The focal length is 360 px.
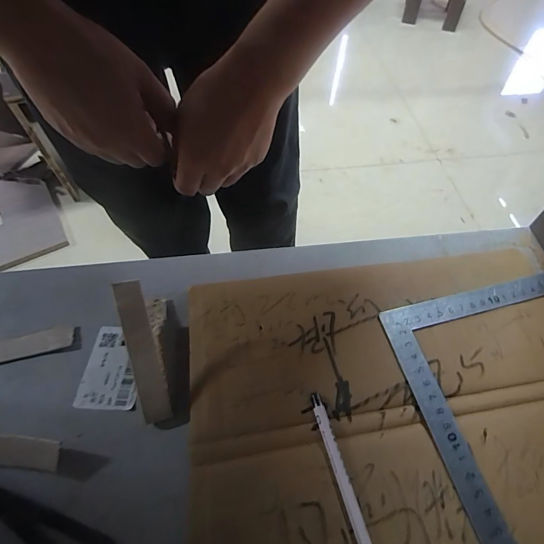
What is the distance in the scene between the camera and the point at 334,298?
289 mm

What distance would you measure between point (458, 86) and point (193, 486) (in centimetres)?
257.2

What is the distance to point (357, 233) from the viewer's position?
1.142 metres

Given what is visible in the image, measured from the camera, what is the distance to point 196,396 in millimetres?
249

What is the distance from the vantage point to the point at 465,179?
50.52 inches

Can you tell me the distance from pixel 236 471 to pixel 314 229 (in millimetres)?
995

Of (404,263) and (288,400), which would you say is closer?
(288,400)

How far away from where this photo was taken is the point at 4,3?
0.240 m

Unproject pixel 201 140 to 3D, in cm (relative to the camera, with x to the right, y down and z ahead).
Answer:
(-5.7, -11.0, 30.7)

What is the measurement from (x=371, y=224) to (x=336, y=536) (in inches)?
40.90

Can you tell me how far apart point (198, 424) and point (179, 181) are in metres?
0.210

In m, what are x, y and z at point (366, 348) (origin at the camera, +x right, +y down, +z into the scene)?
(0.072, 0.058, 0.264)

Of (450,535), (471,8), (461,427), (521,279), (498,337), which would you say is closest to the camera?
(450,535)

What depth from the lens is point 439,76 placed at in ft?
6.741

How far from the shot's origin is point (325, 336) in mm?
270

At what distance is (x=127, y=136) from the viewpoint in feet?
0.967

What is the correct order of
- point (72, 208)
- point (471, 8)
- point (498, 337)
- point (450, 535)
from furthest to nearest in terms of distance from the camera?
1. point (471, 8)
2. point (72, 208)
3. point (498, 337)
4. point (450, 535)

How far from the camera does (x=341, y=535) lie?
20.3cm

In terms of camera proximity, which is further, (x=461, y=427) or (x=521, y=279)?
(x=521, y=279)

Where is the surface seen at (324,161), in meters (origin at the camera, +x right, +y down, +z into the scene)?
(0.207, -0.423, 1.372)

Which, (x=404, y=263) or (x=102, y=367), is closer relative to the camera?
(x=102, y=367)

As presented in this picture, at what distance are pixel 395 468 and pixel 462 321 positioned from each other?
4.91 inches

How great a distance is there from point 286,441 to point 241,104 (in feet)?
0.826
